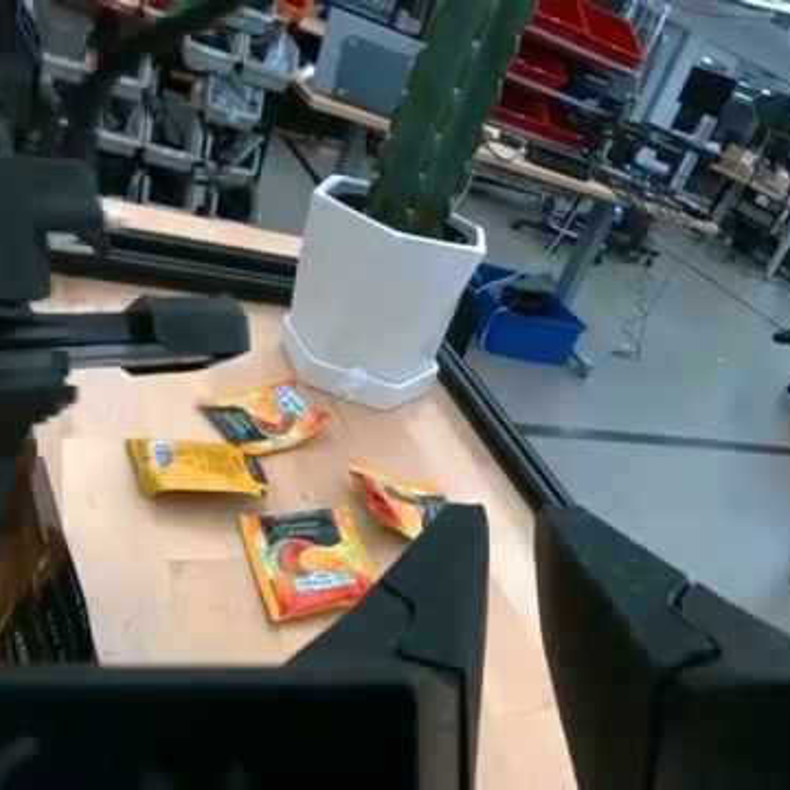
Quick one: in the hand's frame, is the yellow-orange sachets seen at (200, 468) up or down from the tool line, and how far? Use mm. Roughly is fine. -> Shift 122 millimeters down.
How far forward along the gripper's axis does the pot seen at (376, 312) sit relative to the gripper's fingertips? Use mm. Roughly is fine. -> Close to 400 millimeters.
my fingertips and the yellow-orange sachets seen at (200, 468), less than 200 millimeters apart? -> No.
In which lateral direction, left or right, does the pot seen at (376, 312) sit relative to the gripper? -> The pot seen at (376, 312)? left.
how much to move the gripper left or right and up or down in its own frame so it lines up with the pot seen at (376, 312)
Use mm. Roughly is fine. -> Shift 57 millimeters left and 64 millimeters down.
